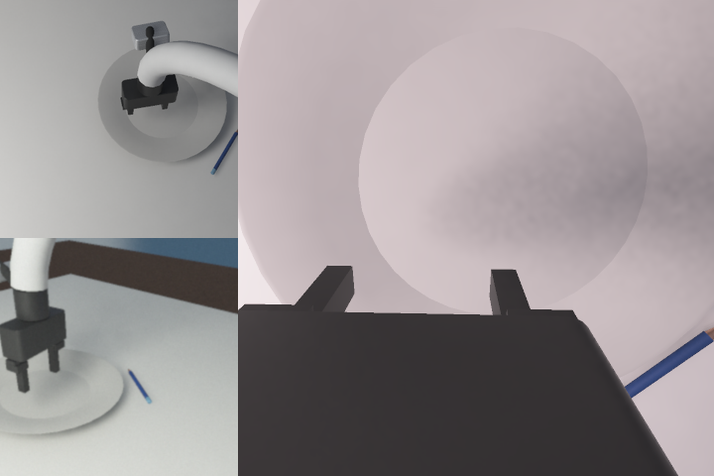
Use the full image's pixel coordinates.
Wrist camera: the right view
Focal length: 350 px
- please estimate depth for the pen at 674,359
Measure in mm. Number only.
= 226
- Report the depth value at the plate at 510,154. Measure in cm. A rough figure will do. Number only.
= 18
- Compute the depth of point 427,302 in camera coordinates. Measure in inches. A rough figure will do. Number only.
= 8
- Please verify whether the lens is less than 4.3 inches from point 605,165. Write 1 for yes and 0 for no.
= 0
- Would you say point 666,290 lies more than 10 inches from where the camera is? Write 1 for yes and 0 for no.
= 0
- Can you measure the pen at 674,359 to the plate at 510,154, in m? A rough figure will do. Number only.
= 0.17
